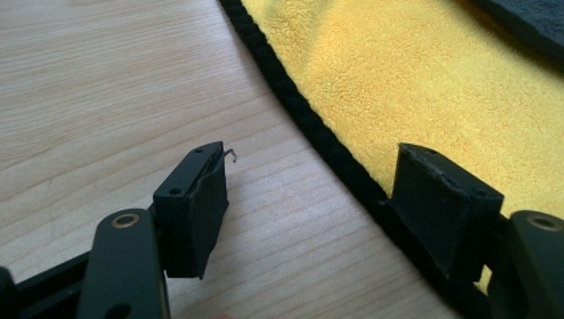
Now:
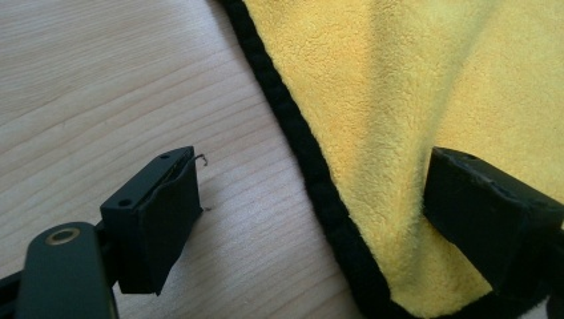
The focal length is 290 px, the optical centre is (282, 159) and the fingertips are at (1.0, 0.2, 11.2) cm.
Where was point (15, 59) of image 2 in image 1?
[10, 99]
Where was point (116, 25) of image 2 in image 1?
[121, 68]
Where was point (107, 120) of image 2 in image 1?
[97, 181]
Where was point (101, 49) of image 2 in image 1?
[102, 95]
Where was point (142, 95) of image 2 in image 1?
[139, 154]
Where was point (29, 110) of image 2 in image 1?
[17, 162]
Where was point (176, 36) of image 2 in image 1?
[183, 86]
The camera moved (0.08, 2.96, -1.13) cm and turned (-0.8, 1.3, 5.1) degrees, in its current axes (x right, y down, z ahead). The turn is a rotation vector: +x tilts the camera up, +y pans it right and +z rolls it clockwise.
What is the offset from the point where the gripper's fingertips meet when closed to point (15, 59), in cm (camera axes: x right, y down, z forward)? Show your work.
In image 1: (10, 99)
Lens distortion: small
Corrected for the turn = (10, 99) rotated by (0.8, -1.3, -5.1) degrees = (-8, 119)
Parallax in y = 119 - 59 = 60 px
Pixels from centre = 119 - 159 = -40 px
Depth = (focal length × move down - pixels from centre × move ahead) / parallax = (290 × 2.96 - (-40) × (-1.13)) / 60 = (858.4 - 45.2) / 60 = 813.2 / 60 = 13.6 cm
Right of the camera = (x - centre x) × depth / focal length = (15 - 282) × 13.6 / 290 = -12.5 cm
Down from the camera = (y - centre y) × depth / focal length = (59 - 159) × 13.6 / 290 = -4.7 cm
From the fingertips = (right, down, depth) - fingertips = (-12.5, -4.7, 13.6) - (1.0, 0.2, 11.2) = (-13.5, -4.9, 2.4) cm
Would the fingertips close on that exact spot? no
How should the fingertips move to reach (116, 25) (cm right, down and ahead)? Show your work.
In image 1: (121, 68)
Lens distortion: small
Corrected for the turn = (121, 68) rotated by (0.8, -1.3, -5.1) degrees = (104, 78)
Parallax in y = 78 - 25 = 53 px
Pixels from centre = 78 - 159 = -81 px
Depth = (focal length × move down - pixels from centre × move ahead) / parallax = (290 × 2.96 - (-81) × (-1.13)) / 53 = (858.4 - 91.53) / 53 = 766.87 / 53 = 14.5 cm
Right of the camera = (x - centre x) × depth / focal length = (116 - 282) × 14.5 / 290 = -8.3 cm
Down from the camera = (y - centre y) × depth / focal length = (25 - 159) × 14.5 / 290 = -6.7 cm
From the fingertips = (right, down, depth) - fingertips = (-8.3, -6.7, 14.5) - (1.0, 0.2, 11.2) = (-9.3, -6.9, 3.3) cm
Would the fingertips close on that exact spot? no
